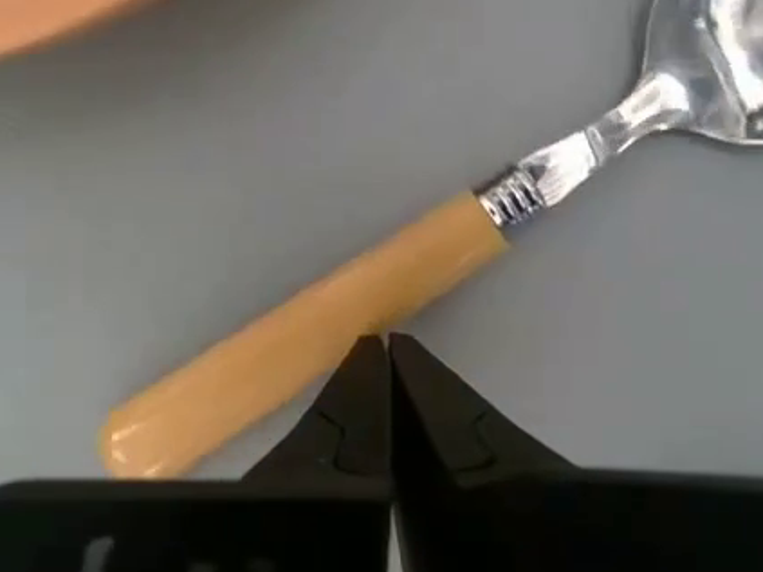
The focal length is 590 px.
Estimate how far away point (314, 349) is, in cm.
11.7
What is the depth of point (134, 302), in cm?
13.5
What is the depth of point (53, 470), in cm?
14.5
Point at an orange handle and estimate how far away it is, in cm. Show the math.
Position in the image: (244, 378)
Opposite edges: (109, 466), (490, 221)
Size in pixels = sqrt((490 - 109)**2 + (466 - 221)**2) = 453 px
Real size ~ 9.2 cm
Depth = focal length * real size / size in pixels = 590 * 9.2 / 453 = 12.0 cm
